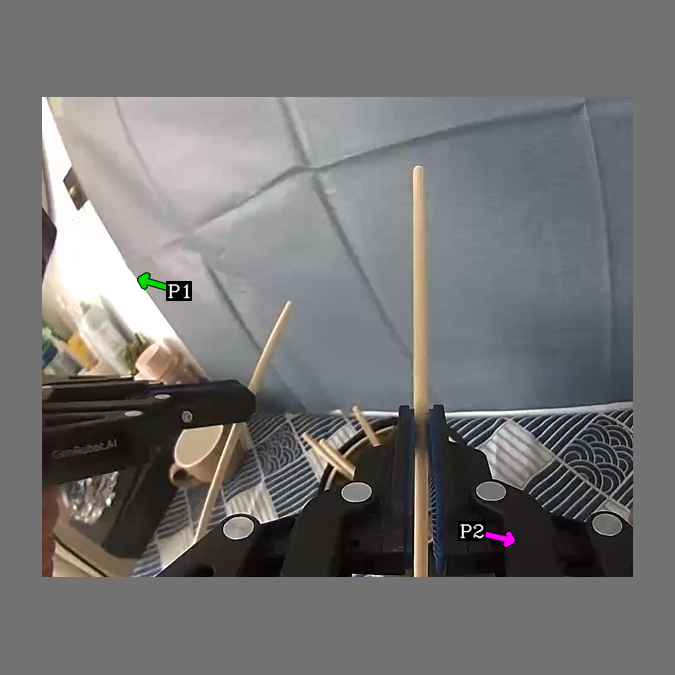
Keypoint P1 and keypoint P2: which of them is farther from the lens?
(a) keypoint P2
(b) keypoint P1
b

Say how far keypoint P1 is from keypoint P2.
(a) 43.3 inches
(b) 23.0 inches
b

